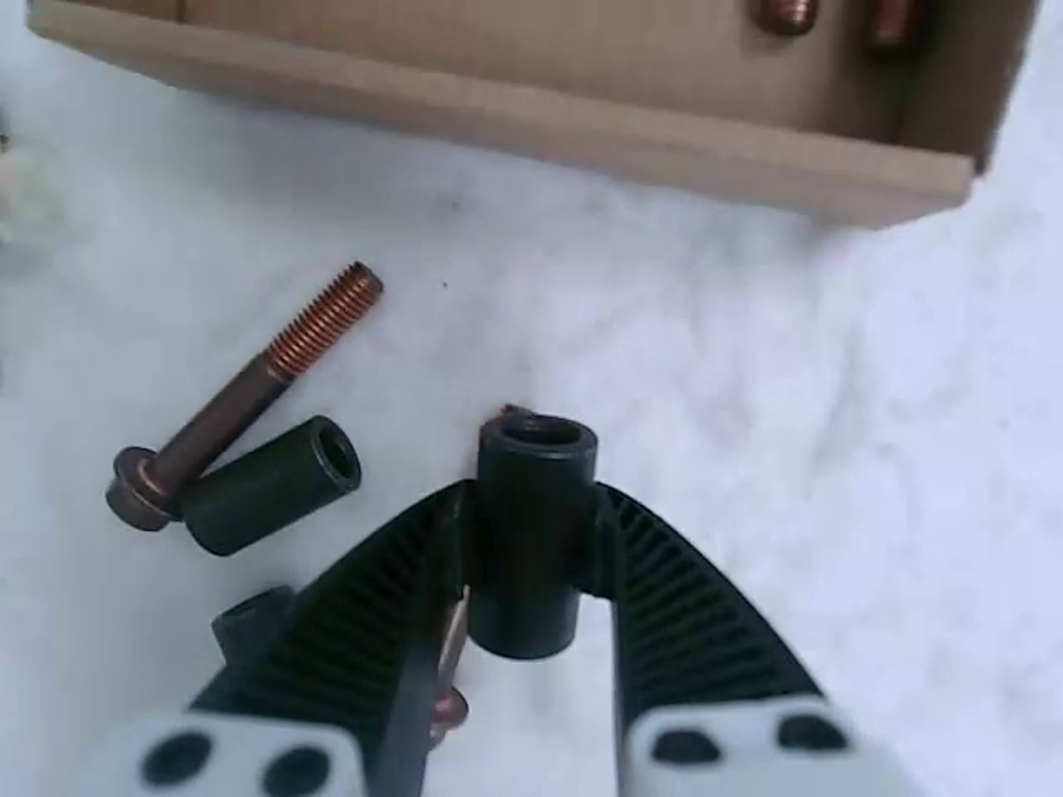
Measured side to side, is the sleeve near (532,567) larger than 8 millimeters? (Y/N)
Y

What's the depth of the box near (500,127) in this frame, in mm?
The camera is 125 millimeters from the box near (500,127).

What would the sleeve near (532,567) measure tip to tip, in mm?
Estimated 41 millimeters.

